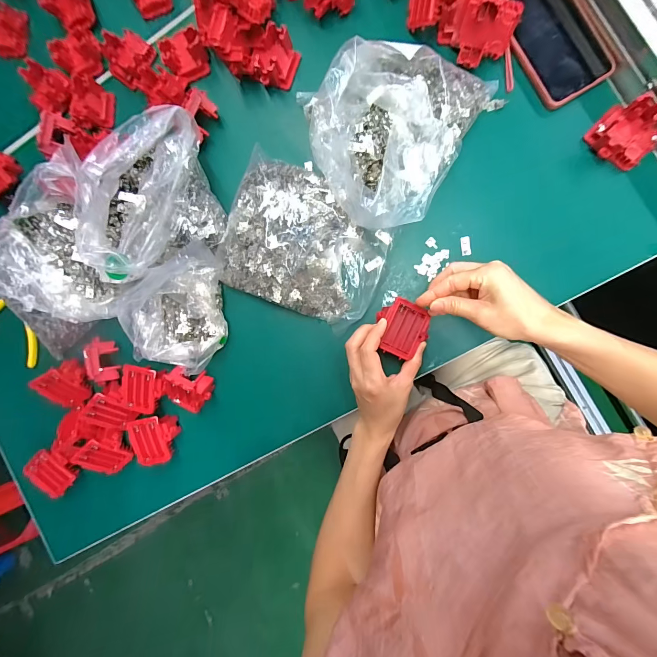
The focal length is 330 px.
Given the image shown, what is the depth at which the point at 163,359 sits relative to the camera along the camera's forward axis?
445 mm

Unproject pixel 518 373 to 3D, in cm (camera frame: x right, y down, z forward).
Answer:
(29.3, 7.0, 50.5)

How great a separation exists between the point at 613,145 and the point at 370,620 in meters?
0.515

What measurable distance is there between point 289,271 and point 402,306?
14.9 cm

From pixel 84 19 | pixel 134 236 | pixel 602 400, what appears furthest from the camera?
pixel 84 19

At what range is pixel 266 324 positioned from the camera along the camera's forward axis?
0.470 metres

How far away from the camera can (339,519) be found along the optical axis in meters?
0.397

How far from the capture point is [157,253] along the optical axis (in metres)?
0.377

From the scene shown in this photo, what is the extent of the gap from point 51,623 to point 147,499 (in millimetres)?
1647

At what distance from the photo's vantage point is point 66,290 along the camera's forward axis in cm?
44.9

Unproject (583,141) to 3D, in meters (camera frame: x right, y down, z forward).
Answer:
(0.304, -0.223, 0.391)

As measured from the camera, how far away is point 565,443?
27.2 centimetres

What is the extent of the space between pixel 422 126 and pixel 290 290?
0.247 m

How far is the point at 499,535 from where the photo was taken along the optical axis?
0.732 ft

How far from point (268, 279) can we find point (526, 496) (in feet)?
1.116

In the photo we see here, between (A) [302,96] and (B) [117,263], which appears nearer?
(B) [117,263]

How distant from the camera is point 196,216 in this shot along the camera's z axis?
16.11 inches

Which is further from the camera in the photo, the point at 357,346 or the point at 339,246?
the point at 339,246

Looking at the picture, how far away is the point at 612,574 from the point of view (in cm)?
17.1

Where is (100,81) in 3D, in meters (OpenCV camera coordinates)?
(-0.330, -0.357, 0.473)

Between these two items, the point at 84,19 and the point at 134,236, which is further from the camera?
the point at 84,19

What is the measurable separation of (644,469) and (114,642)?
2132 millimetres

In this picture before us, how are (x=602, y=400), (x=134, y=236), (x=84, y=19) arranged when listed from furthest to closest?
(x=84, y=19), (x=134, y=236), (x=602, y=400)
